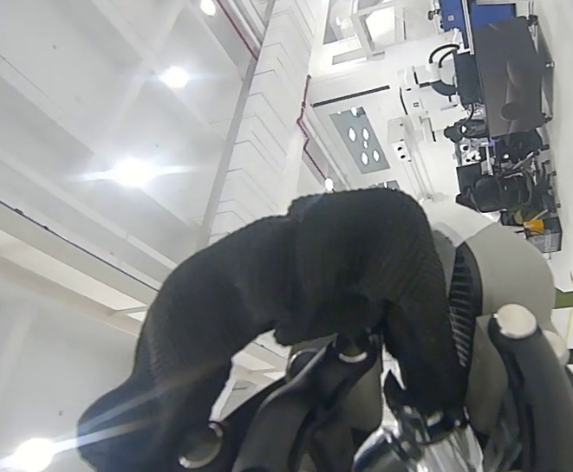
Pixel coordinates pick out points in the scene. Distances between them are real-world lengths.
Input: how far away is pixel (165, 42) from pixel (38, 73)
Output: Around 1.21 m, point to point.
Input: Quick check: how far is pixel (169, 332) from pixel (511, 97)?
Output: I'd say 3.75 m.
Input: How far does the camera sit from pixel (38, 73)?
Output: Looks like 3.49 m.
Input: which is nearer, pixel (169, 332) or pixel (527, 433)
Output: Pixel (527, 433), it seems.
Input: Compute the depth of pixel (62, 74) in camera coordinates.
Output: I'd say 3.62 m.
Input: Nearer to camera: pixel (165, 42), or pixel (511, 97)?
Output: The nearer one is pixel (511, 97).
